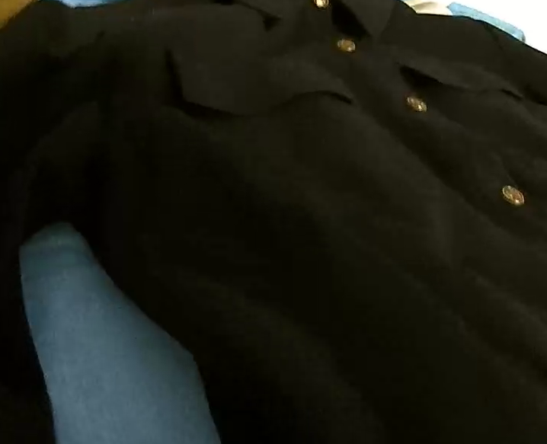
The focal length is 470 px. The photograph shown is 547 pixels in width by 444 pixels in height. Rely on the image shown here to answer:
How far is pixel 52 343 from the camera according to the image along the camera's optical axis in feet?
0.402

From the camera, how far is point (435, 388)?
11.8 centimetres

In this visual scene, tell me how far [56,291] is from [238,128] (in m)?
0.097

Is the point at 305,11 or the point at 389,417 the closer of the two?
the point at 389,417

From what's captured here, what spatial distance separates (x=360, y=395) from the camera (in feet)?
0.393

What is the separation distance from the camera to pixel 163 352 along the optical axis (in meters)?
0.128

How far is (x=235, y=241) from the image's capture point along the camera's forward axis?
0.153 m

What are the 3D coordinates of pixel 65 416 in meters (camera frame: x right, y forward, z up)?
(-0.057, 0.109, -0.047)

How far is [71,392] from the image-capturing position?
114 millimetres

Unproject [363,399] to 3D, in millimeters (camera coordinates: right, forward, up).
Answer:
(24, 119, -48)

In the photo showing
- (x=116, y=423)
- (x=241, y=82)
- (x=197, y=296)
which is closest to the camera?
(x=116, y=423)

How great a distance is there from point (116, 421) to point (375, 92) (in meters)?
0.208

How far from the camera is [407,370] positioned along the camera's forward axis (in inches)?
4.83

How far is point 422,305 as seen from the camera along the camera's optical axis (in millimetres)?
137

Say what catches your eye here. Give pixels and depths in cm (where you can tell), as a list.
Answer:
- blue table cover (116, 347): 12.6 cm
- black jacket (368, 210)

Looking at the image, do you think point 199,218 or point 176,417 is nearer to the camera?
point 176,417

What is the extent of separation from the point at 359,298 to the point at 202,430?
0.060 meters

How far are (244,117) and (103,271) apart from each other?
0.091 metres
